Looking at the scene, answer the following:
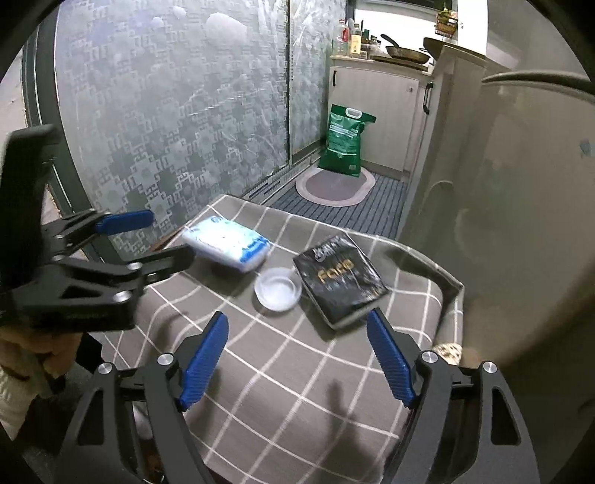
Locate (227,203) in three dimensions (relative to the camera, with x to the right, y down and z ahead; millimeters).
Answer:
(-86, -59, 272)

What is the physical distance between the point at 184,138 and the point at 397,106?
111.5cm

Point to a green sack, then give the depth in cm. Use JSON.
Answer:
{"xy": [344, 140], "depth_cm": 120.3}

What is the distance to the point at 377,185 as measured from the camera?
1246 millimetres

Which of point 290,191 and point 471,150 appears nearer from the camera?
point 471,150

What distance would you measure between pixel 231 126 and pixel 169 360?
2.550ft

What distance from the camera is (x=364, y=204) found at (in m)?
1.091

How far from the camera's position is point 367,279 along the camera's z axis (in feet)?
0.574

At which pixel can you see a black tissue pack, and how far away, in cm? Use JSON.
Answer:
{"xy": [340, 281], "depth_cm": 18.0}

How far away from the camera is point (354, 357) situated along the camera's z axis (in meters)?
0.150

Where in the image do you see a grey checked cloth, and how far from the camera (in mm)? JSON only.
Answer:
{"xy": [298, 372], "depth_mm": 143}

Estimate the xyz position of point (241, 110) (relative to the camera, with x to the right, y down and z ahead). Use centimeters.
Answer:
(-19.2, -49.2, 67.2)

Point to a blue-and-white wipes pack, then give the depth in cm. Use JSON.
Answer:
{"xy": [228, 242], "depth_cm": 20.1}

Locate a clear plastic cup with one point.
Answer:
[278,289]

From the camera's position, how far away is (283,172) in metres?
1.085

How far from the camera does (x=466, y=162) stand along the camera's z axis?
0.994 ft

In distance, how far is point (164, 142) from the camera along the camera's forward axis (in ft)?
1.576

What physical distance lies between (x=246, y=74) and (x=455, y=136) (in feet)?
2.219

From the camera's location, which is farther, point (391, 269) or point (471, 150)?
point (471, 150)

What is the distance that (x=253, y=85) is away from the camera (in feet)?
2.150

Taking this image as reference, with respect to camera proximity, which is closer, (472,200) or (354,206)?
(472,200)

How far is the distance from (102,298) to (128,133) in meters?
0.516
